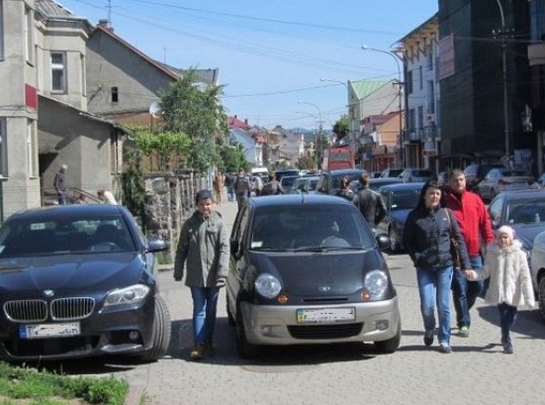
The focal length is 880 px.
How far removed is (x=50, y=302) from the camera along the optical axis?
26.8ft

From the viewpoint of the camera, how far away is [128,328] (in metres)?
8.32

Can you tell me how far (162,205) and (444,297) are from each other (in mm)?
11131

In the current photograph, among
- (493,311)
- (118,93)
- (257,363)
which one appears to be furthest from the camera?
(118,93)

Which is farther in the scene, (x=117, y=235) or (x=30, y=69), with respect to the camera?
(x=30, y=69)

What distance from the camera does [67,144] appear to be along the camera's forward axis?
33247 millimetres

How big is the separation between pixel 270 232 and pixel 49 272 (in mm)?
2368

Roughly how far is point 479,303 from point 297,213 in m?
3.89

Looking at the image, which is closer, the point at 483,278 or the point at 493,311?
the point at 483,278

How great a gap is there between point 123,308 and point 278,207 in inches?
91.6

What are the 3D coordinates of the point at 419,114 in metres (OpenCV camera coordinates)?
(13.08, -7.81, 78.36)

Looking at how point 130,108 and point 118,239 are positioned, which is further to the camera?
point 130,108

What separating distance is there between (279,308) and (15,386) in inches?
99.5

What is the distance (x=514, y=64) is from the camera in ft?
177

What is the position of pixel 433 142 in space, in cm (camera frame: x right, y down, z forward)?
(1281, -479, 7013)

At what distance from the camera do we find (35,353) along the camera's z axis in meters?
8.30

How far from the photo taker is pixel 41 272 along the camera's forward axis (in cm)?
861

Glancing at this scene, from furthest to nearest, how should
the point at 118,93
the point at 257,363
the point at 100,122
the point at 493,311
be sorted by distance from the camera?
the point at 118,93 → the point at 100,122 → the point at 493,311 → the point at 257,363

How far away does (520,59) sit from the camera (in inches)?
2113

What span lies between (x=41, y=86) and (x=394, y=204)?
62.8 feet

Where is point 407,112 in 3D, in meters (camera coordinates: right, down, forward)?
(11.65, -7.79, 76.44)

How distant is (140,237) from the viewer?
985 centimetres

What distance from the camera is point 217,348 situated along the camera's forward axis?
9.84 metres
